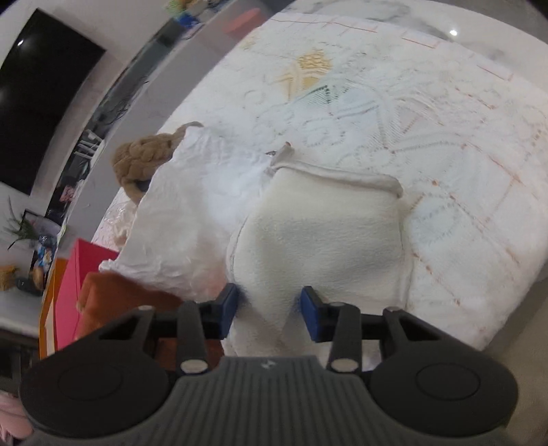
- From the camera, how far is the spot at pixel (324, 282) (centimeters)?
= 12.5
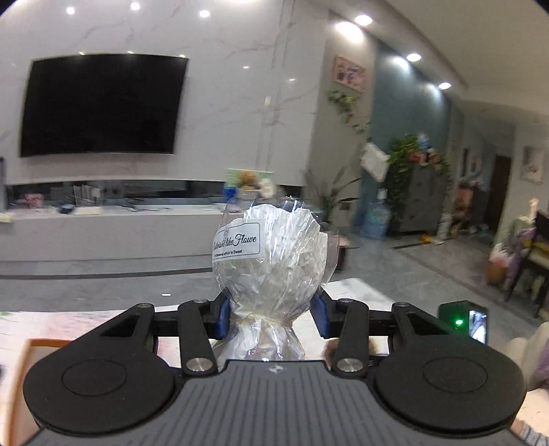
- From the camera, how far is the spot at pixel (256, 84) (centimeters)?
= 177.5
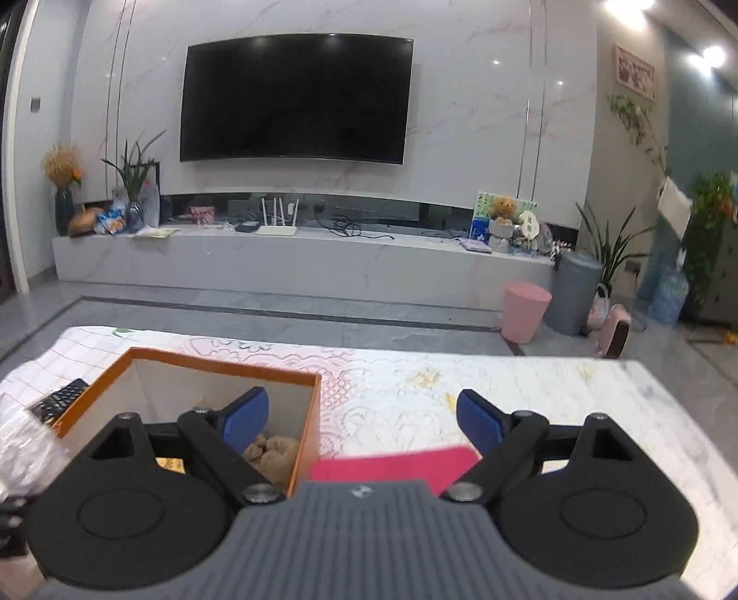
- From the camera, how far is the spot at pixel (160, 60) (centimeters)?
= 135.2
